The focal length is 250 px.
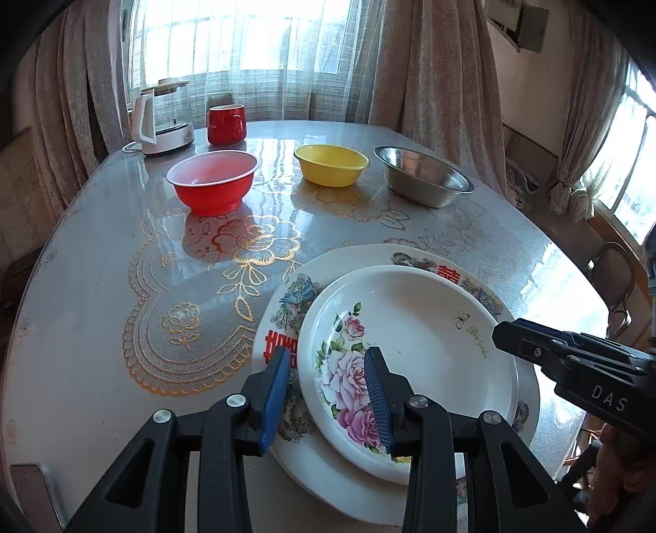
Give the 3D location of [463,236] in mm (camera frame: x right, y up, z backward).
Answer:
(200, 72, -321)

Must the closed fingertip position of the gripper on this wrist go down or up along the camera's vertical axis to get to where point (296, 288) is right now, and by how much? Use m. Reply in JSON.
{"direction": "up", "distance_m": 0.033}

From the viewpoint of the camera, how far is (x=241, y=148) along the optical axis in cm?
44.6

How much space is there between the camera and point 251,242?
0.805 feet

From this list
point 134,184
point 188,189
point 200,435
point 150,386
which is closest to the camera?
point 200,435

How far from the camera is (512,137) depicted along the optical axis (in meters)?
1.493

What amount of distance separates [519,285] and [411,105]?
952 millimetres

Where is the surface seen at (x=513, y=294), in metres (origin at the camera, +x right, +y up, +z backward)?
(0.237, -0.010, -0.252)

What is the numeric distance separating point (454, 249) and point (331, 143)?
15.83 inches

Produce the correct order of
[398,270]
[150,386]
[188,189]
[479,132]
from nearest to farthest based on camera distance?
[150,386]
[398,270]
[188,189]
[479,132]

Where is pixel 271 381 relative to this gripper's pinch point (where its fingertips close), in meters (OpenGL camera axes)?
(-0.022, -0.003, 0.037)

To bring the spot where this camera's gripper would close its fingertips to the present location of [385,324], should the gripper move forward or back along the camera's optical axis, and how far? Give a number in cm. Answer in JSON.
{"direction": "forward", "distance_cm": 4.8}

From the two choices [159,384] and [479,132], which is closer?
[159,384]

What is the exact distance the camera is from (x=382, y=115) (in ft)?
2.904

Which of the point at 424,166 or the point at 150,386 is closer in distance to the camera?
the point at 150,386

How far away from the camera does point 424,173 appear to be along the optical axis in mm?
400

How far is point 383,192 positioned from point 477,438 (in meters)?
0.372

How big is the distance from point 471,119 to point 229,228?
1.302 meters

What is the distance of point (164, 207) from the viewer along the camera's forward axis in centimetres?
27.4

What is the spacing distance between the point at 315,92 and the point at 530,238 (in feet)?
3.262

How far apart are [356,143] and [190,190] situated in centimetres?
48.6

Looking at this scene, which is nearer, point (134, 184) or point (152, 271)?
point (152, 271)

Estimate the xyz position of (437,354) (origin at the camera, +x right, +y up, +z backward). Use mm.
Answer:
(83, -51, -168)

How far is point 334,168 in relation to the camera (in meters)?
0.313

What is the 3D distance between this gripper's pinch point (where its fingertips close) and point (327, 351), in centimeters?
2.4

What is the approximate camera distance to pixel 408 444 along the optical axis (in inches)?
2.50

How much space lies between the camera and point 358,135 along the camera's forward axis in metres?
0.628
